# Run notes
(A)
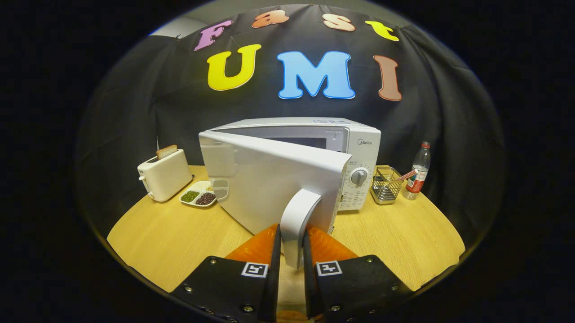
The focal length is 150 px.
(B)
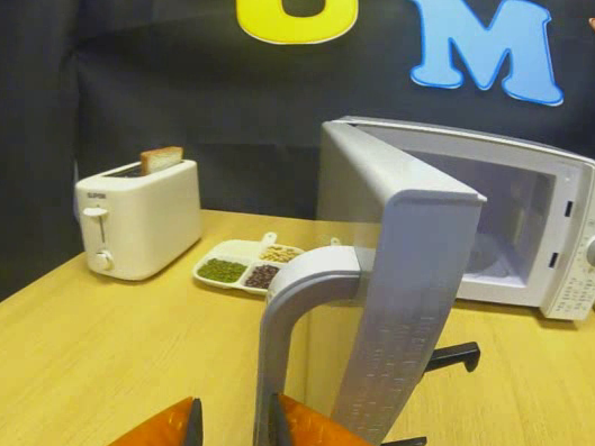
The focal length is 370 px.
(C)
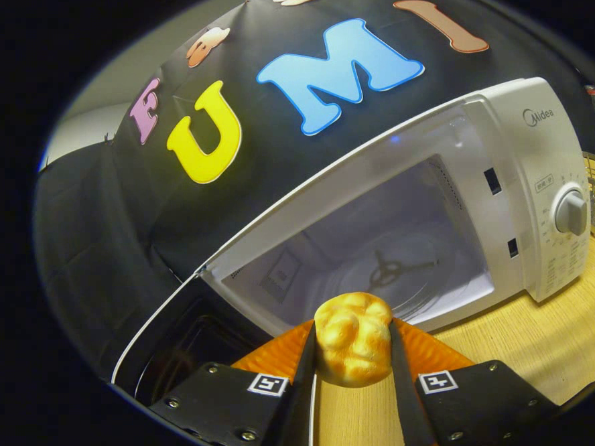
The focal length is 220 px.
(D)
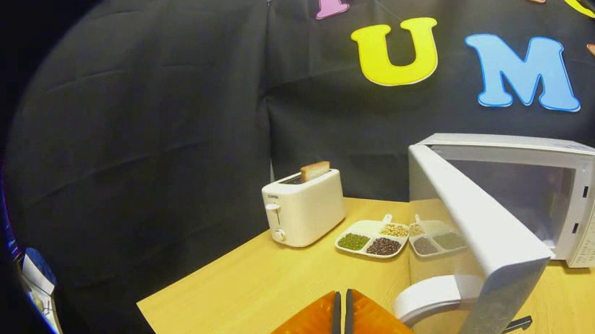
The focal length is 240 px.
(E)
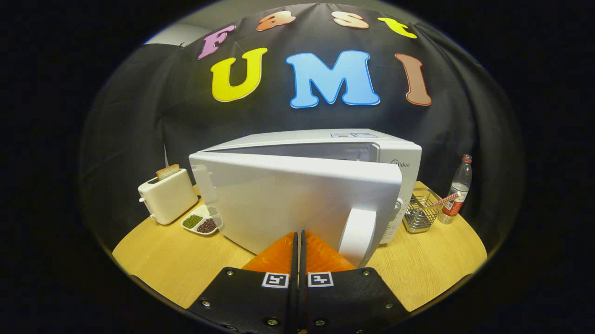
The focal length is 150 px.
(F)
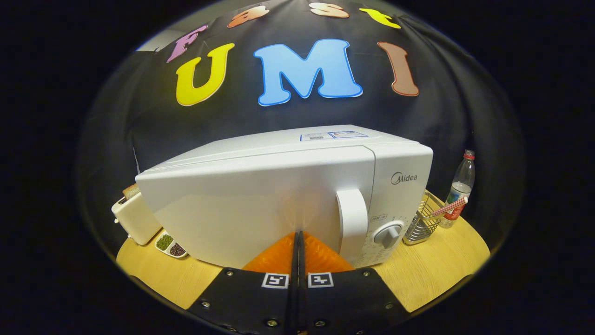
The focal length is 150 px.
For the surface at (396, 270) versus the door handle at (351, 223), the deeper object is the surface at (396, 270).
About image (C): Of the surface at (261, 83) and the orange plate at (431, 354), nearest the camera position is the orange plate at (431, 354).
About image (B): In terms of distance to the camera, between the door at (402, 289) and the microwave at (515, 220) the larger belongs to the microwave.
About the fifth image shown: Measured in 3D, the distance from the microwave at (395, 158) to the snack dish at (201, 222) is 514 millimetres.
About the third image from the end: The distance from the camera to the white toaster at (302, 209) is 499 millimetres.
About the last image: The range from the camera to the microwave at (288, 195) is 121 millimetres.
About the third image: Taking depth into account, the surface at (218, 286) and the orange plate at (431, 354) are 211 millimetres apart.
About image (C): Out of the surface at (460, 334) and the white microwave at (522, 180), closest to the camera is the white microwave at (522, 180).
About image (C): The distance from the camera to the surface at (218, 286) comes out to 221 millimetres.
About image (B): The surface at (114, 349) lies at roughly 342 millimetres from the camera.
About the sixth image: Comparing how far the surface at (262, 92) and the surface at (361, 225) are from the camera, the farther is the surface at (262, 92).
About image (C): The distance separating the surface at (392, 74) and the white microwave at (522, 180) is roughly 450 millimetres.
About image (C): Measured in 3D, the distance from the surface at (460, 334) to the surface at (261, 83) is 713 millimetres.
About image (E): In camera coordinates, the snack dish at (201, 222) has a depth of 373 millimetres.
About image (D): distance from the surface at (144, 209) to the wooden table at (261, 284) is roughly 501 millimetres
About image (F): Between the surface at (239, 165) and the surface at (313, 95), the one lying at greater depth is the surface at (313, 95).
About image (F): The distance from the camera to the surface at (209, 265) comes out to 216 millimetres.
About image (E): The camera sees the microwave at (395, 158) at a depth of 166 millimetres.
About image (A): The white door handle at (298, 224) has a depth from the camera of 111 millimetres.
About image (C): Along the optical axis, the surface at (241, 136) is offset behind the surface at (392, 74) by 200 millimetres.
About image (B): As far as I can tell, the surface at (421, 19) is 653 millimetres from the camera.
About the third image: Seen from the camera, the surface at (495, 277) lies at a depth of 136 millimetres.
